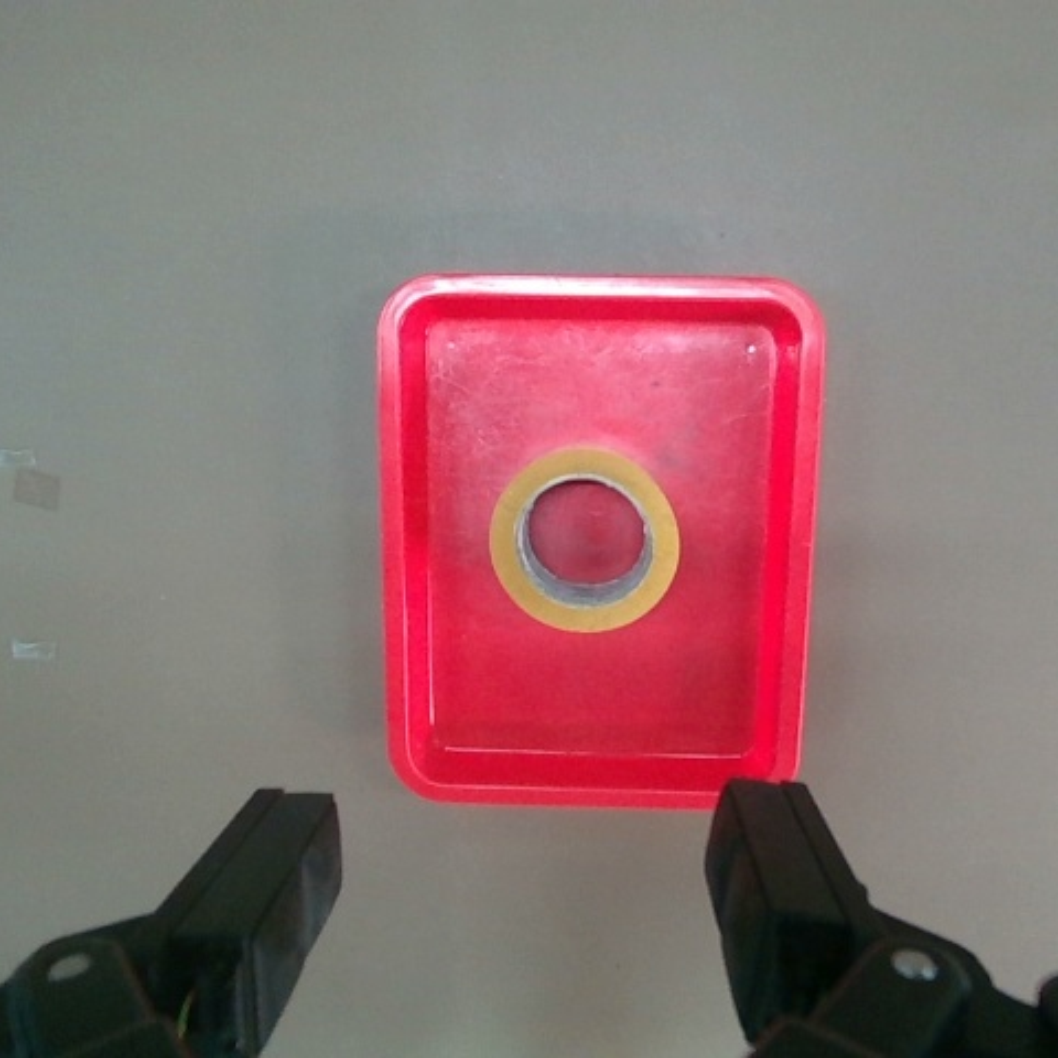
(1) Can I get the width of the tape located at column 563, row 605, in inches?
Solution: I'd estimate 4 inches.
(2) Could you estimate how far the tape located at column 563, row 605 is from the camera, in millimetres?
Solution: The tape located at column 563, row 605 sits about 512 millimetres away.
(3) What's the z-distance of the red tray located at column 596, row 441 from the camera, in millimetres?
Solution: Depth: 542 millimetres.
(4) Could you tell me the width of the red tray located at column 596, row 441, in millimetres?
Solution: The red tray located at column 596, row 441: about 264 millimetres.
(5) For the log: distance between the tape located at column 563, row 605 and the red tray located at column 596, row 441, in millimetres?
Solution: Close to 107 millimetres.
